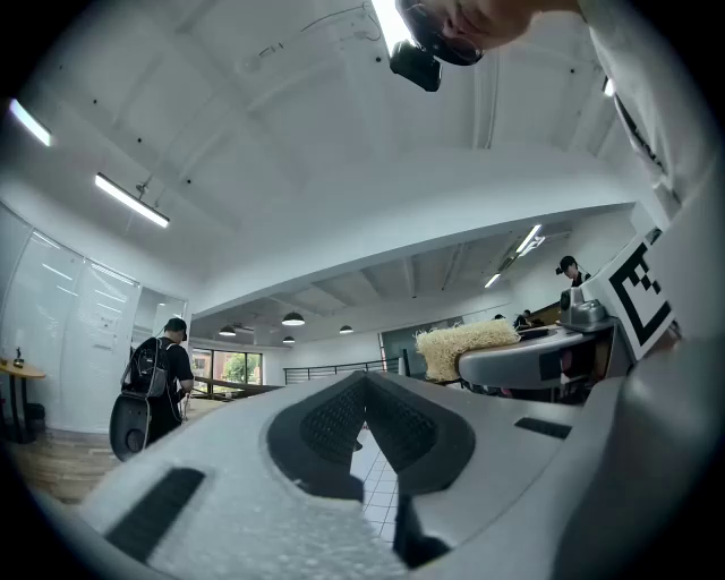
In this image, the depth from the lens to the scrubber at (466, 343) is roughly 13cm.
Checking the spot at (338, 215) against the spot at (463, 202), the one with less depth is the spot at (463, 202).
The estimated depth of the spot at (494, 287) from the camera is 545cm.
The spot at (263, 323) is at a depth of 564cm.
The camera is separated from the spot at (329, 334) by 675cm.
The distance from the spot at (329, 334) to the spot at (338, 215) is 573cm.
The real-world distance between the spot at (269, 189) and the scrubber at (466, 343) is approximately 308cm.
